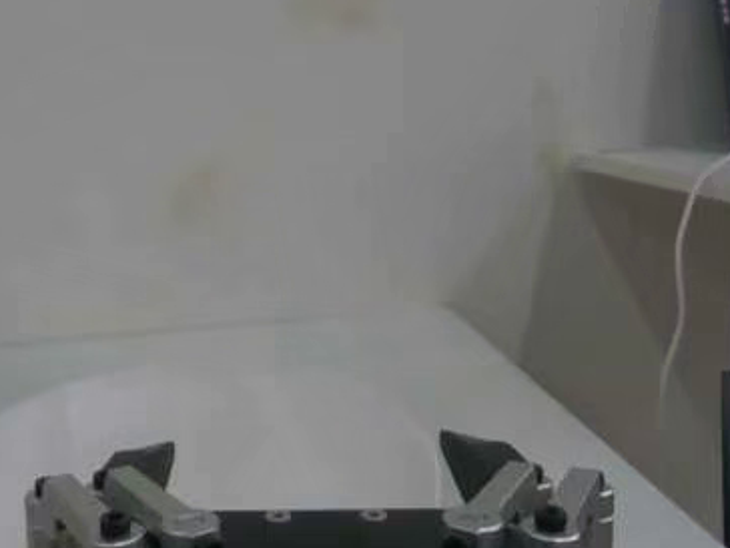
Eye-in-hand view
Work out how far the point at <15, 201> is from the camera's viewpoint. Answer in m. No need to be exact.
Around 0.60 m.
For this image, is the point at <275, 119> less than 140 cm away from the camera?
Yes.
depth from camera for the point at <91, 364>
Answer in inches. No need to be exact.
Around 23 in.
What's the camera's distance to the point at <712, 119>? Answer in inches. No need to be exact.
Around 30 in.
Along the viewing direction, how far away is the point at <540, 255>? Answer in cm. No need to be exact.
Around 76 cm.
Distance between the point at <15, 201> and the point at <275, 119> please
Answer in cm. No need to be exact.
Around 27 cm.
